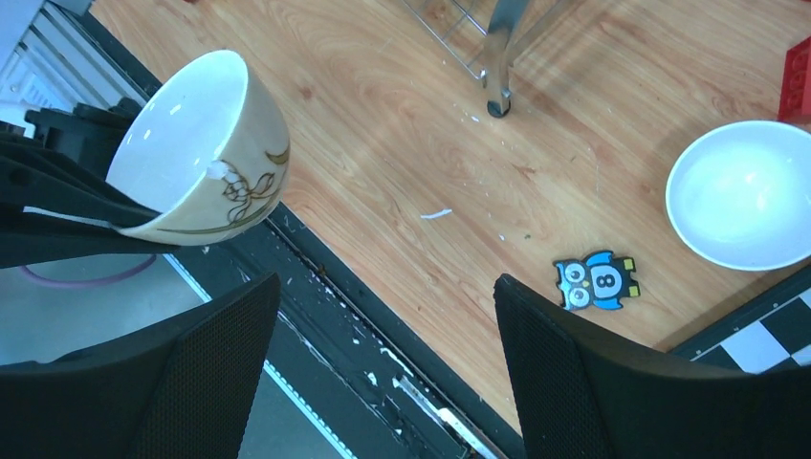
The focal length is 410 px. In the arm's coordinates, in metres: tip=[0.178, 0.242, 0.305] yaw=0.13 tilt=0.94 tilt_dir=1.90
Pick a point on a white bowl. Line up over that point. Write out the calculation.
White bowl: at (738, 182)
Spot straight below the gripper: (469, 259)
Gap right in the picture ~ 0.233 m
Gap up in the picture ~ 0.070 m
Picture right, in the arm's axes = (cos(yaw), sin(yaw)) = (cos(0.13), sin(0.13)) = (0.992, 0.130)
Picture up, in the arm's axes = (-sin(yaw), cos(yaw)) = (-0.130, 0.992)
Move = gap right * picture right + gap up * picture up = 0.233 * (0.992, 0.130) + 0.070 * (-0.130, 0.992) = (0.222, 0.100) m
New position = tip + move = (0.178, 0.242) + (0.222, 0.100) = (0.400, 0.342) m
Length of the move = sqrt(0.222**2 + 0.100**2) = 0.243 m
Lined up before moving (within 0.02 m)? 0.243 >= 0.02, so no
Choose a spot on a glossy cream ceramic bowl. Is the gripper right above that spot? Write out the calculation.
Glossy cream ceramic bowl: at (181, 141)
Spot straight below the gripper: (469, 259)
Gap right in the picture ~ -0.163 m
Gap up in the picture ~ 0.081 m
Picture right, in the arm's axes = (cos(yaw), sin(yaw)) = (cos(0.13), sin(0.13)) = (0.992, 0.130)
Picture up, in the arm's axes = (-sin(yaw), cos(yaw)) = (-0.130, 0.992)
Move = gap right * picture right + gap up * picture up = -0.163 * (0.992, 0.130) + 0.081 * (-0.130, 0.992) = (-0.172, 0.059) m
New position = tip + move = (0.178, 0.242) + (-0.172, 0.059) = (0.006, 0.301) m
Length of the move = sqrt((-0.172)**2 + 0.059**2) = 0.182 m
Lined up (within 0.02 m)? 0.182 >= 0.02, so no
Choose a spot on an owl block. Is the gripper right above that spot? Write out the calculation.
Owl block: at (595, 282)
Spot straight below the gripper: (469, 259)
Gap right in the picture ~ 0.117 m
Gap up in the picture ~ -0.019 m
Picture right, in the arm's axes = (cos(yaw), sin(yaw)) = (cos(0.13), sin(0.13)) = (0.992, 0.130)
Picture up, in the arm's axes = (-sin(yaw), cos(yaw)) = (-0.130, 0.992)
Move = gap right * picture right + gap up * picture up = 0.117 * (0.992, 0.130) + (-0.019) * (-0.130, 0.992) = (0.119, -0.004) m
New position = tip + move = (0.178, 0.242) + (0.119, -0.004) = (0.297, 0.238) m
Length of the move = sqrt(0.119**2 + (-0.004)**2) = 0.119 m
Lined up (within 0.02 m)? 0.119 >= 0.02, so no
